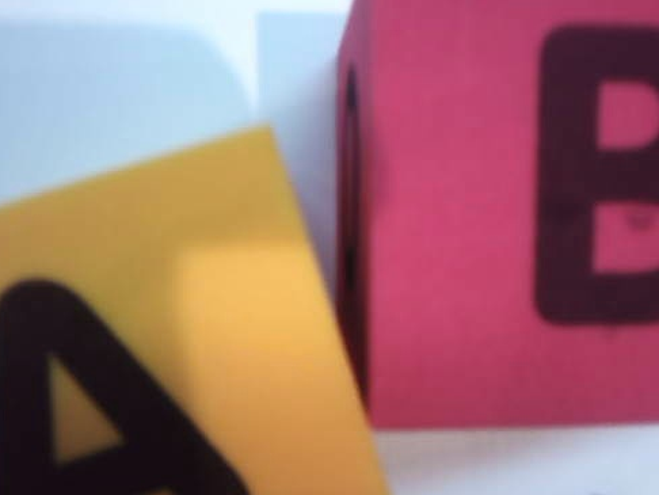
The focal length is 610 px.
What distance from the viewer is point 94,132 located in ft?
0.358

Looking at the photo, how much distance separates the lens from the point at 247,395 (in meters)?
0.063

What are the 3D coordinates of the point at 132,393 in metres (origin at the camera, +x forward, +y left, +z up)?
(0.062, 0.020, -0.015)

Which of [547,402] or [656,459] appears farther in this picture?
[656,459]

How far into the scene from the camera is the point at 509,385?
6.4cm

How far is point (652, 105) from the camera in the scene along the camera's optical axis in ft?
0.208

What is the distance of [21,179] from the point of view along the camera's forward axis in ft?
0.358

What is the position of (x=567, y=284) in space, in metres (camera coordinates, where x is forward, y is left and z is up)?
(0.064, -0.025, -0.004)

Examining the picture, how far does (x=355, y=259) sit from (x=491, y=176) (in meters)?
0.022

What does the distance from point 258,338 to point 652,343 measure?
42 millimetres

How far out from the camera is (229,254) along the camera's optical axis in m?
0.061

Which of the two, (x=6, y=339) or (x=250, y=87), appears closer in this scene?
(x=6, y=339)

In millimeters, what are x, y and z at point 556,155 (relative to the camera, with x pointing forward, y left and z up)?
(63, -23, 10)

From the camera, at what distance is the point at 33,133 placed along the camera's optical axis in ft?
0.356

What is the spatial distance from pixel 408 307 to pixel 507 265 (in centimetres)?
1.1

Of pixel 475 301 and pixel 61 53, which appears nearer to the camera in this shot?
pixel 475 301

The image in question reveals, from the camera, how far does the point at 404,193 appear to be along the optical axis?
0.204 ft

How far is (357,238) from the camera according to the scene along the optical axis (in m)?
0.076

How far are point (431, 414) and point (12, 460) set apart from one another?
43 millimetres

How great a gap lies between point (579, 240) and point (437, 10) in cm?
2.8
